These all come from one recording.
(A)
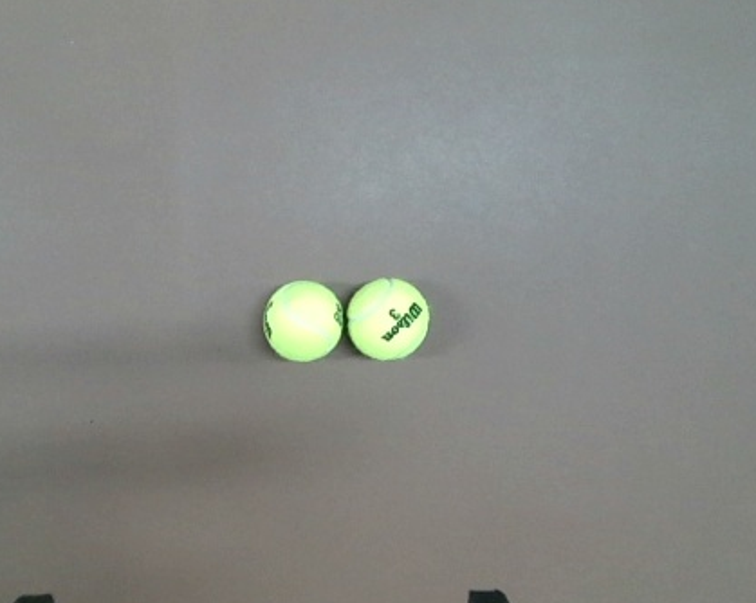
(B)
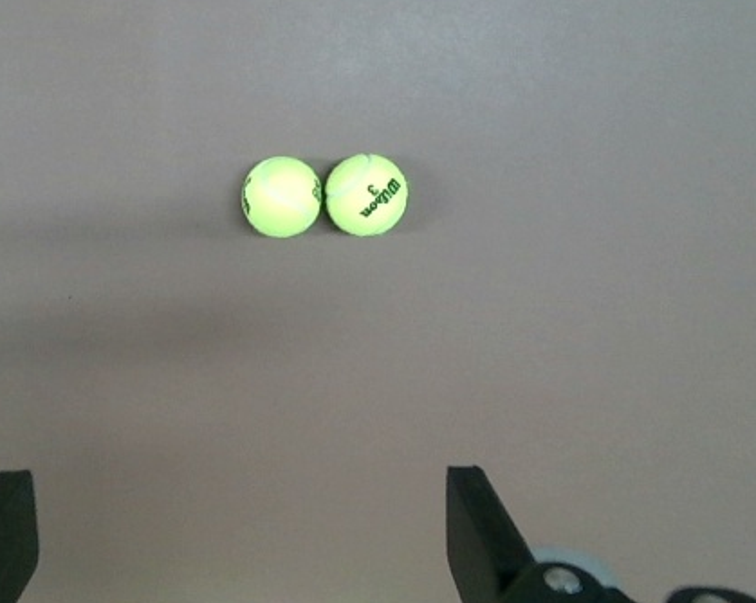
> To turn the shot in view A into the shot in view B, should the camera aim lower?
yes
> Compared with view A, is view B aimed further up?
no
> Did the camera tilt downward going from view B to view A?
no
